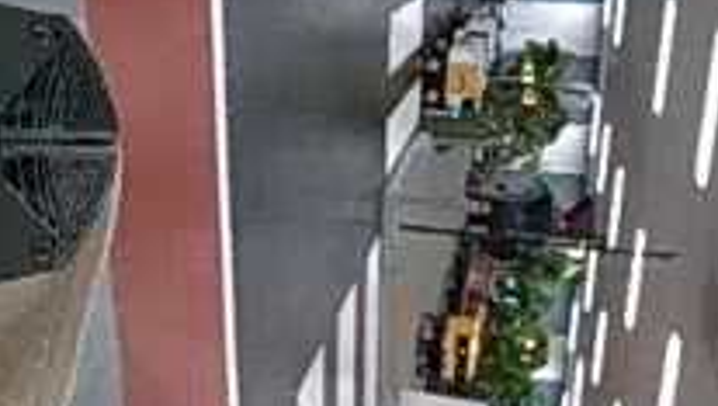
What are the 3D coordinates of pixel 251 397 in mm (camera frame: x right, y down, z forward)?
(-533, 960, 3832)

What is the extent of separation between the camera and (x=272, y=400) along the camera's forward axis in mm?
4162

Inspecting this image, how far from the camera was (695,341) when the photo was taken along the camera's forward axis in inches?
238.79

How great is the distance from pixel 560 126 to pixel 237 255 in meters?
6.605

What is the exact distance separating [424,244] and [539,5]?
641.3 centimetres

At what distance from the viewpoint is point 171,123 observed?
274.1 cm

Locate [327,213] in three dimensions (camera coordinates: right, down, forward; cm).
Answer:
(-20.2, 6.1, 496.0)

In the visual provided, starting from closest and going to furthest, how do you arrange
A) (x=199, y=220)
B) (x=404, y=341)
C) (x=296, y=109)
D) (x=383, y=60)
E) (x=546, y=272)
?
(x=199, y=220) → (x=296, y=109) → (x=383, y=60) → (x=404, y=341) → (x=546, y=272)

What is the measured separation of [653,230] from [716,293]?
8.525ft

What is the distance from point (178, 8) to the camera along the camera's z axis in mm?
2677

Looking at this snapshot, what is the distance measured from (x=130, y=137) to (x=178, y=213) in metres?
0.483

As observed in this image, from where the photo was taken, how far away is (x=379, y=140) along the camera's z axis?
6.450 metres

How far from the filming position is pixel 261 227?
12.448 feet

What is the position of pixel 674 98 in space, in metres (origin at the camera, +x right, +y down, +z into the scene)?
(3.172, -1.048, 7.434)

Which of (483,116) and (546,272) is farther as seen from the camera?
(546,272)

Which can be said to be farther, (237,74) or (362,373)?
(362,373)

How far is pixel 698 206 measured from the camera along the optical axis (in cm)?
625.1

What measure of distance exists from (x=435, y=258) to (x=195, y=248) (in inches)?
295.21

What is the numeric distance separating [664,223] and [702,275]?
1.599m

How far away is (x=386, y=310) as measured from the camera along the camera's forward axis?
7340mm

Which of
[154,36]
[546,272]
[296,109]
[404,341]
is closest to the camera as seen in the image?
[154,36]

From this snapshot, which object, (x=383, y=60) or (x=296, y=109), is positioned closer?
(x=296, y=109)

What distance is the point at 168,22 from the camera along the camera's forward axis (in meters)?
2.616
